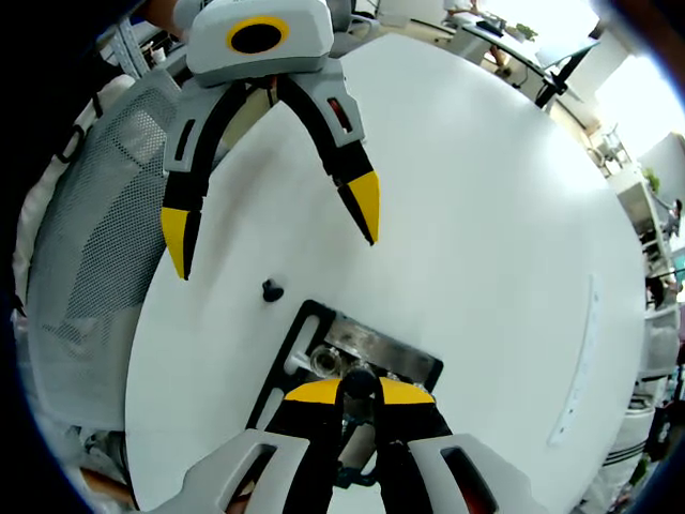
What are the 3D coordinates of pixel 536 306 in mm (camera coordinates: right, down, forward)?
(227, 45, 211)

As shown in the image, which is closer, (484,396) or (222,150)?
(484,396)

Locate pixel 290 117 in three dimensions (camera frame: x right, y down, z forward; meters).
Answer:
(-0.080, -0.197, 0.235)

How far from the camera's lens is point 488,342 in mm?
199

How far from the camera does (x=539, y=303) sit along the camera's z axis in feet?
0.696

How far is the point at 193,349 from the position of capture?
0.574 feet

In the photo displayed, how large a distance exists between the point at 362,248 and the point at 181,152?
0.549 ft

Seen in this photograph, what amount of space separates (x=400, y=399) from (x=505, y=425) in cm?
23.4

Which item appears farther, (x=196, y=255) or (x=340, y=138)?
(x=196, y=255)

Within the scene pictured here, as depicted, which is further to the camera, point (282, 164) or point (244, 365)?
point (282, 164)

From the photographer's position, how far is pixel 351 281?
0.201 meters

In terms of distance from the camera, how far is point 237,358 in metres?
0.179

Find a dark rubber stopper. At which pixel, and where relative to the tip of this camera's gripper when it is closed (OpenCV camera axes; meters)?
(359, 381), offset (-0.001, 0.001, -0.008)

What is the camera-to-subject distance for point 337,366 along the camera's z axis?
136 millimetres

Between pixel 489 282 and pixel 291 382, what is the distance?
0.219m

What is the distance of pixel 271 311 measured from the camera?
19.0 centimetres

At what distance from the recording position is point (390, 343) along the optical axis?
0.150 metres

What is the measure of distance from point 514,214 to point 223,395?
1.281 ft
